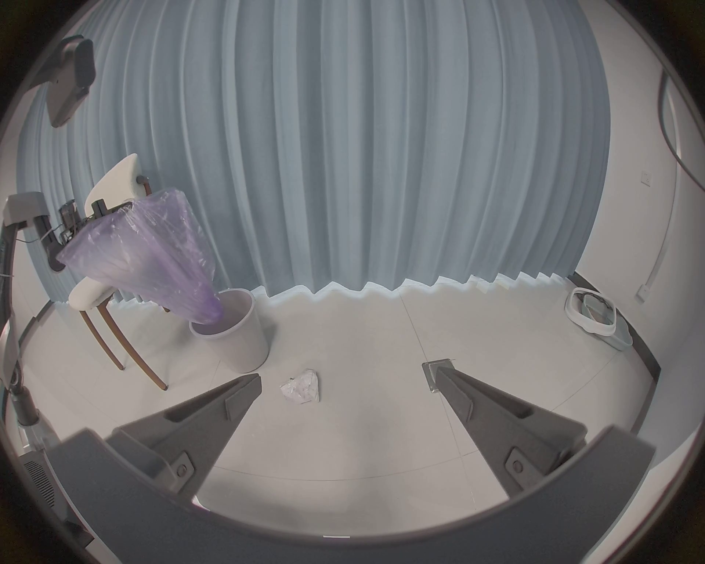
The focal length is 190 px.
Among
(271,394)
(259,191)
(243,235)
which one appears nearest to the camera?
(271,394)

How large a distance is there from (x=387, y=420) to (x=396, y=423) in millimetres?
27

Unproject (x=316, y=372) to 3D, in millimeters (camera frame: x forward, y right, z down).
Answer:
(611, -122, 307)

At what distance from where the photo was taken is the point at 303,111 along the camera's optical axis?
484mm

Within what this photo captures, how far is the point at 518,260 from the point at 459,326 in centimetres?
59.7

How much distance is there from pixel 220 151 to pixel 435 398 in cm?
118.7

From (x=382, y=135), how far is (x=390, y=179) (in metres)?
0.168

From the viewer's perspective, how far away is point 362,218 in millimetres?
725

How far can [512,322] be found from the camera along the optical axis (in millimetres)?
729

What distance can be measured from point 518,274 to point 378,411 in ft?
3.660

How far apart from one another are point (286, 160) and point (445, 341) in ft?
3.086

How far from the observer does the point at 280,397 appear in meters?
0.531

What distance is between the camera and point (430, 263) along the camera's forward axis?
2.890 ft

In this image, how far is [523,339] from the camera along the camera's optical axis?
0.641 meters

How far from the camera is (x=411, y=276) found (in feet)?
3.118

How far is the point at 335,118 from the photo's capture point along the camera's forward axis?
0.541m

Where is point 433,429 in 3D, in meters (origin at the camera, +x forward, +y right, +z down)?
(0.435, 0.235, 0.419)

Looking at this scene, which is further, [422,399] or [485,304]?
[485,304]

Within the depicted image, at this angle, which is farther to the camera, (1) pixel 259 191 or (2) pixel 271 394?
(1) pixel 259 191

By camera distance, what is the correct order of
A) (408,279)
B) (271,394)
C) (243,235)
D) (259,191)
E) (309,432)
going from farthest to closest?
(408,279), (243,235), (259,191), (271,394), (309,432)

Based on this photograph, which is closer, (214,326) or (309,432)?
(309,432)

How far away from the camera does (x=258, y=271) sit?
0.906 m

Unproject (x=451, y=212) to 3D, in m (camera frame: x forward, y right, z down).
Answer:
(0.716, 0.422, -0.300)
